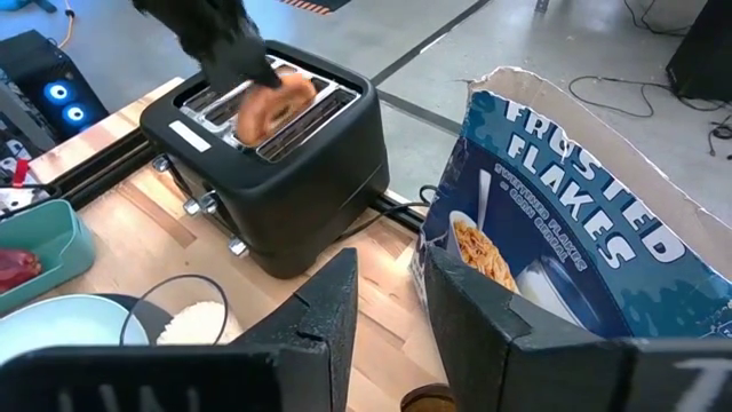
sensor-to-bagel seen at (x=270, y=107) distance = 41.1 centimetres
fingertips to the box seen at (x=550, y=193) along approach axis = 14.1 centimetres
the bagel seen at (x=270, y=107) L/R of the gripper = Left
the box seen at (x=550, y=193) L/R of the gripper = Right
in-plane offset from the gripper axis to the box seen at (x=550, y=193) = Right 11.3 centimetres, then down 2.5 centimetres
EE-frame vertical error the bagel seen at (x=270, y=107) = Up 1.2 centimetres
